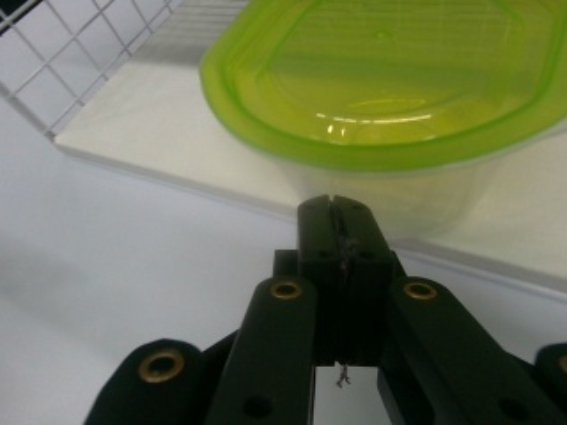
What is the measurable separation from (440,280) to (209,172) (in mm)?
111

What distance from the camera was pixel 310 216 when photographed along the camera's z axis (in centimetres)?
9.8

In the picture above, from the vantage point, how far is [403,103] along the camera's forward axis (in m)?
0.172

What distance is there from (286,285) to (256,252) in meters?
0.091

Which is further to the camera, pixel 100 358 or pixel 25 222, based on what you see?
pixel 25 222

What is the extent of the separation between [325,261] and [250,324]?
0.072 ft

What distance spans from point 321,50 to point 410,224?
11.7 cm

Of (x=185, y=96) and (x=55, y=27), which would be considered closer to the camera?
(x=185, y=96)

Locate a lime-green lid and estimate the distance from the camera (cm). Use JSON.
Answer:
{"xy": [396, 80], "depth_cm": 18.1}

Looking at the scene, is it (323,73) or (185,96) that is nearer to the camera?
(323,73)

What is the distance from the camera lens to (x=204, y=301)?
0.527ft

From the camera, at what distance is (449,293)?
0.074 metres

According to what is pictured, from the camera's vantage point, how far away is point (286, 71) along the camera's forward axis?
0.205 metres

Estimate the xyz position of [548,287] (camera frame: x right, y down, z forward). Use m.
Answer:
(0.088, 0.025, 0.125)

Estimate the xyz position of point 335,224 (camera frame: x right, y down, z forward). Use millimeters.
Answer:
(13, 3, 95)

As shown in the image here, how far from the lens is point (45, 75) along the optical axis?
30.6 cm

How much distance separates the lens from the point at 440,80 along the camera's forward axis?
0.174 m

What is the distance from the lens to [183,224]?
187mm
